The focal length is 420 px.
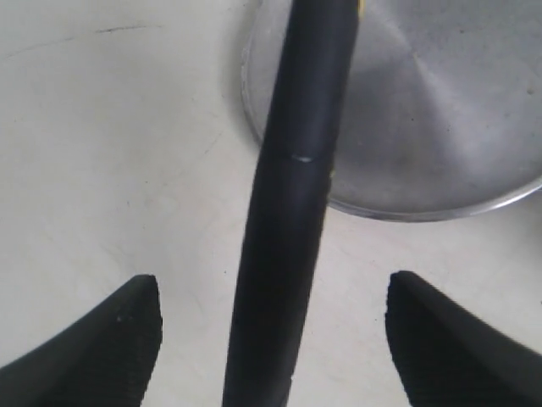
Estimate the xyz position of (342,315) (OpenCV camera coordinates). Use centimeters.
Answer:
(3.8, 6.7, 21.9)

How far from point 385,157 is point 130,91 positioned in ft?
0.645

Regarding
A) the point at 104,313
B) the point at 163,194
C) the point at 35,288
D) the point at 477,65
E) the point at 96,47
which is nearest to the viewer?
the point at 104,313

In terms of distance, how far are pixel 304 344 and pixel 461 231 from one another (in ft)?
0.326

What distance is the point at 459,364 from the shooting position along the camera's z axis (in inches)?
3.17

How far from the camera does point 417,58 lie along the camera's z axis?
235 millimetres

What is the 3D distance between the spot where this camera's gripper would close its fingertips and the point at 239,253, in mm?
131

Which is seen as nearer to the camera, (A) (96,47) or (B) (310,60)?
(B) (310,60)

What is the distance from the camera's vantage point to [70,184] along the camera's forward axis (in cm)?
31.5

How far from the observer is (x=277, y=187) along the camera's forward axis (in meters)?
0.097

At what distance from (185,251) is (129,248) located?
0.044m

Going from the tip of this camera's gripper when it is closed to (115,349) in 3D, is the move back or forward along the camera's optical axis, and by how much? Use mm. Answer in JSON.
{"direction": "back", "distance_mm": 31}

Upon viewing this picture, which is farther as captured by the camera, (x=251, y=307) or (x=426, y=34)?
(x=426, y=34)

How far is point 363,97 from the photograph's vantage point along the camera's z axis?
241mm

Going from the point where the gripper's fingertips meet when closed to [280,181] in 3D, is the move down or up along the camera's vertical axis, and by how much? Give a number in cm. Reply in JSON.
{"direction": "up", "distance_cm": 3.5}

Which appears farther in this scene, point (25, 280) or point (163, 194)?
point (25, 280)

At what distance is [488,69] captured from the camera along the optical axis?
0.720 ft

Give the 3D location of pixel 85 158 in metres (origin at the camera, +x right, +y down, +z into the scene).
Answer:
(-0.138, -0.022, 0.316)

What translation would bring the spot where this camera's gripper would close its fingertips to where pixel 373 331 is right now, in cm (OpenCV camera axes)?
(5.1, 3.9, 9.1)

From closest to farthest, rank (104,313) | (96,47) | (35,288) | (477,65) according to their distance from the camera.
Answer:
(104,313), (477,65), (35,288), (96,47)

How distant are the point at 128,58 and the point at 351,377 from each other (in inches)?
10.63

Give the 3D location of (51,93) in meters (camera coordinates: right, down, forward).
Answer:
(-0.180, -0.077, 0.347)

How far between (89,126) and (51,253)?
0.098 metres

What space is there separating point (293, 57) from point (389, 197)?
0.137 meters

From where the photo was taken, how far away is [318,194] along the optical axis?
98mm

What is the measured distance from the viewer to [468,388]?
77 millimetres

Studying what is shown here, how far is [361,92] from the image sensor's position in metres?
0.242
